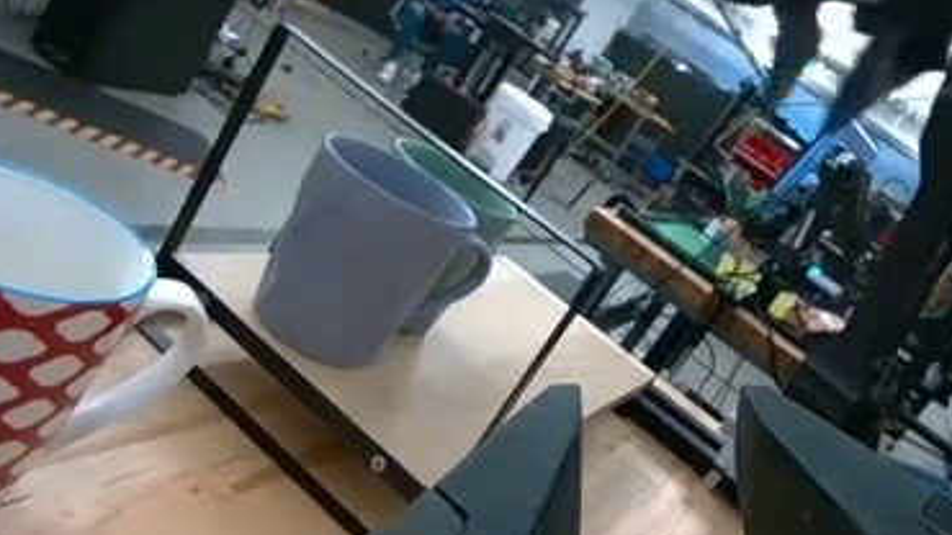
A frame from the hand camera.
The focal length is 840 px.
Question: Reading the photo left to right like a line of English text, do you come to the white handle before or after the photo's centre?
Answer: before

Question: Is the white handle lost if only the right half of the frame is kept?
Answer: yes

